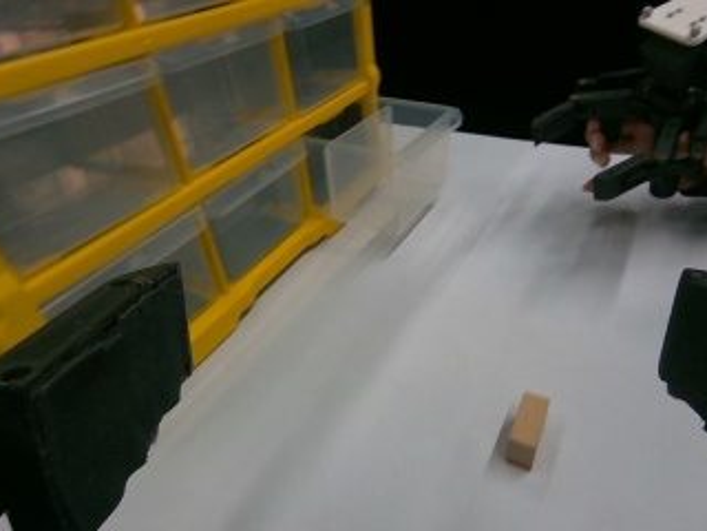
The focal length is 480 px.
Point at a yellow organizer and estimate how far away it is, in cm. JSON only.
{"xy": [109, 140], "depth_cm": 26.8}
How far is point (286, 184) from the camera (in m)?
0.415
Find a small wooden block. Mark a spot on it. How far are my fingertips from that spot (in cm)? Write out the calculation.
Where the fingertips would meet: at (421, 297), depth ≈ 11.4 cm
Small wooden block: at (533, 403), depth ≈ 27.6 cm
Forward = object depth - fingertip depth = 27.6 - 11.4 = 16.2 cm
Right of the fingertips ≈ 7.9 cm
Down from the fingertips ≈ 7.2 cm
Total distance = sqrt(forward^2 + right^2 + down^2) = sqrt(16.2^2 + 7.9^2 + 7.2^2) = 19.4 cm
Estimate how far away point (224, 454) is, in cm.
29.2
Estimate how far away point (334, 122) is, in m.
0.475
